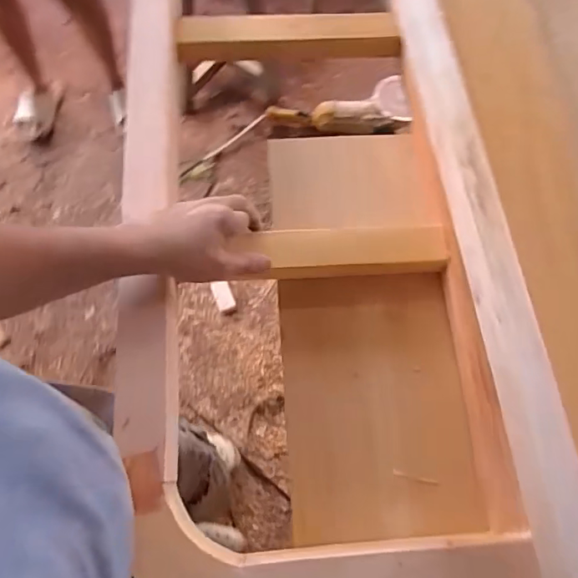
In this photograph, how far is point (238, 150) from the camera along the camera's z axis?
5.581 feet

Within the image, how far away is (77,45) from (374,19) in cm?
142.2

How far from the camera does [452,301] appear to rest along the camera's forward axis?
0.607m

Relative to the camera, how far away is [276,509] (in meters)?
1.294

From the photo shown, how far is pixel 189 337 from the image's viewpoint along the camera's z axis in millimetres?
1448

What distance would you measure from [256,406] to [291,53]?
3.065ft

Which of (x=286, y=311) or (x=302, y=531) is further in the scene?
(x=286, y=311)

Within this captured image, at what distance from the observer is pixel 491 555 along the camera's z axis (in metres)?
0.464

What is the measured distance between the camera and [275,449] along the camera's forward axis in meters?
1.356

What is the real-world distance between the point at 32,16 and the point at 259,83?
803 millimetres

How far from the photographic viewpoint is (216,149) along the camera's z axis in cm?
163.2

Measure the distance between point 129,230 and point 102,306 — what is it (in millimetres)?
1061

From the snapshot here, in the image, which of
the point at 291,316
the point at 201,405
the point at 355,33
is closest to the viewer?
the point at 291,316

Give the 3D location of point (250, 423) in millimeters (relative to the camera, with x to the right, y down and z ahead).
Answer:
(-106, 370, 1376)

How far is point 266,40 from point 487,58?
32.2 cm

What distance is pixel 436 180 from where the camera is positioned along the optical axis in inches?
24.67

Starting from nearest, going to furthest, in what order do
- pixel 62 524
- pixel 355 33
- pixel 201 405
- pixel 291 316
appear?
pixel 62 524
pixel 291 316
pixel 355 33
pixel 201 405

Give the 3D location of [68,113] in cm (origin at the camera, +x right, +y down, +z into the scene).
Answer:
(-70.7, -56.5, 161.4)

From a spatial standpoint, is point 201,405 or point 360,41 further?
point 201,405

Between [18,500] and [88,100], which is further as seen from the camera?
[88,100]

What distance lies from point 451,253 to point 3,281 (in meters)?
0.482

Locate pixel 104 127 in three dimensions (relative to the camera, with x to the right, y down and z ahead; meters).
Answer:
(-0.589, -0.517, 1.606)

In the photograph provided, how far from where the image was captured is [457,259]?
60.7 centimetres
